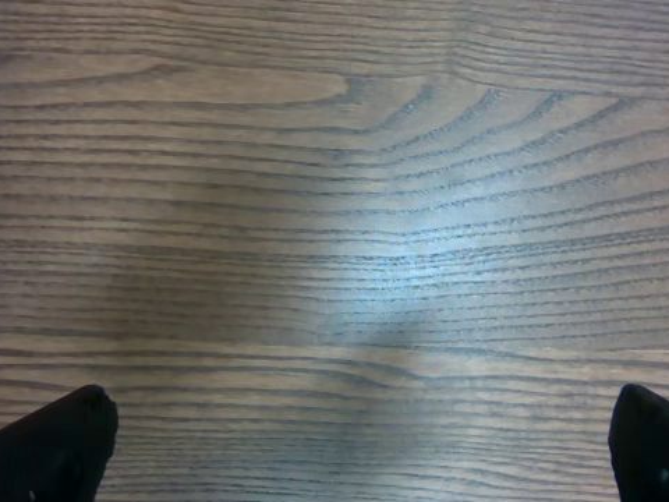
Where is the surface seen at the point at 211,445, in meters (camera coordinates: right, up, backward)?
(-0.053, -0.084, -0.197)

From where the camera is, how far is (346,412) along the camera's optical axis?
0.200 meters

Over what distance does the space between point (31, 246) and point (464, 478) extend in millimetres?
216

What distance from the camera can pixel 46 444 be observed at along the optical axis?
7.6cm

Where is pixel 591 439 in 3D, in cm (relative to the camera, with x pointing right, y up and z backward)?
(11.8, -8.7, -20.2)

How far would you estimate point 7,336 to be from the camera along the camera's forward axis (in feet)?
0.648

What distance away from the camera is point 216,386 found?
19.9 cm

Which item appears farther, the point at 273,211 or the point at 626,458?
the point at 273,211

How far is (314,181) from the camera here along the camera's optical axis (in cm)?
20.5

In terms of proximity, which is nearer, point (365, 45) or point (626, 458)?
point (626, 458)

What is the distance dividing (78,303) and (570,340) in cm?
22.0

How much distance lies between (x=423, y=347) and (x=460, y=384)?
2.4cm

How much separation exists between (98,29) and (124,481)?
199 mm

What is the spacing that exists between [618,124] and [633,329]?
3.84 inches

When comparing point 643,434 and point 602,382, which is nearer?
point 643,434

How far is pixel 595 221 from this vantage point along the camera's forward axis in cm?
20.7

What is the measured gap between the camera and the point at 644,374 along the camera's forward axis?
0.669 ft

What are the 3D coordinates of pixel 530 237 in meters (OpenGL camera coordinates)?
(0.091, 0.006, -0.206)

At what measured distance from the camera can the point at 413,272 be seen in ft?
0.668

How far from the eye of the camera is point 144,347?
0.199 meters

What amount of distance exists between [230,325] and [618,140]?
7.89 inches
